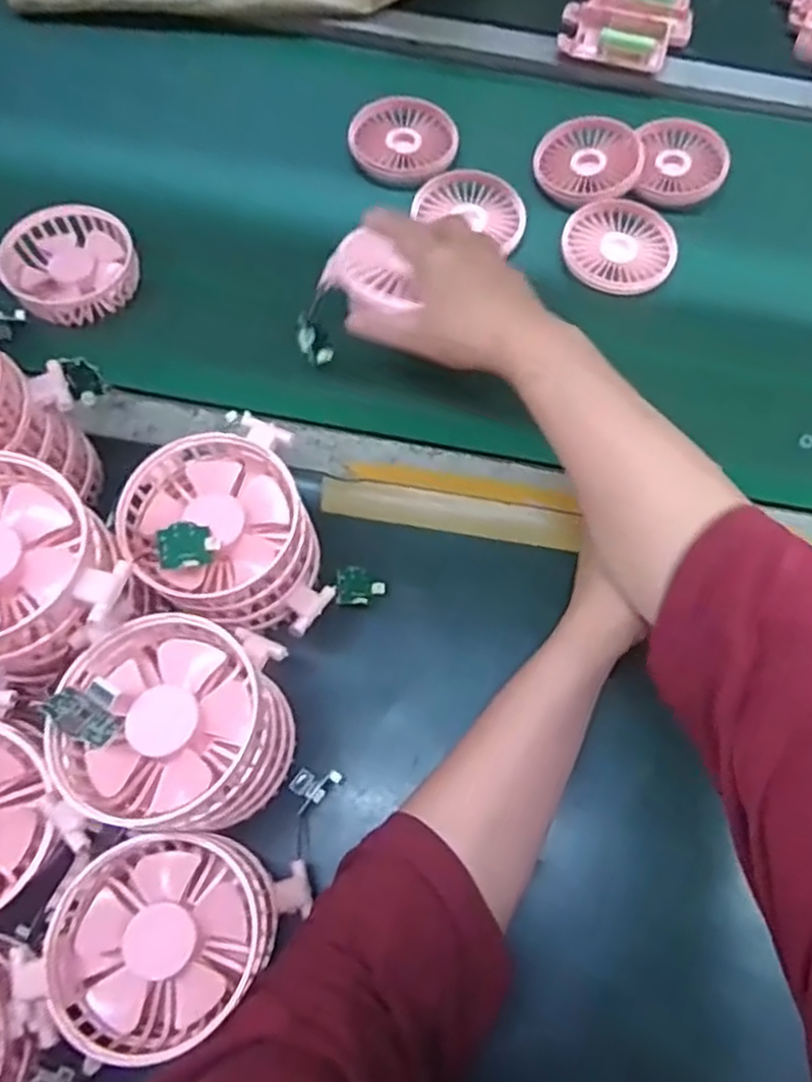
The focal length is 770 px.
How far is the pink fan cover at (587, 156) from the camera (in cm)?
64.6
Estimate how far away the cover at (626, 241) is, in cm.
60.7
